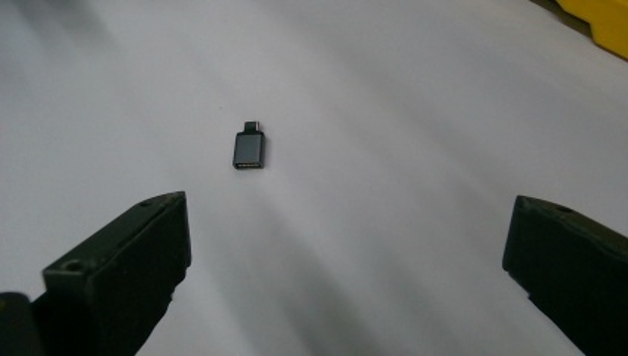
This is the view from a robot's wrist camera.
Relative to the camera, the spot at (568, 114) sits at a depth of 16.3 cm.
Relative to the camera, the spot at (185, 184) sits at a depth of 16.2 cm.
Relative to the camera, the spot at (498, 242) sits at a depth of 13.8 cm.
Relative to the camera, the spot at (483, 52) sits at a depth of 18.4 cm.
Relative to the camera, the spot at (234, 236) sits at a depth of 14.8 cm.
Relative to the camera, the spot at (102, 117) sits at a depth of 18.6 cm.
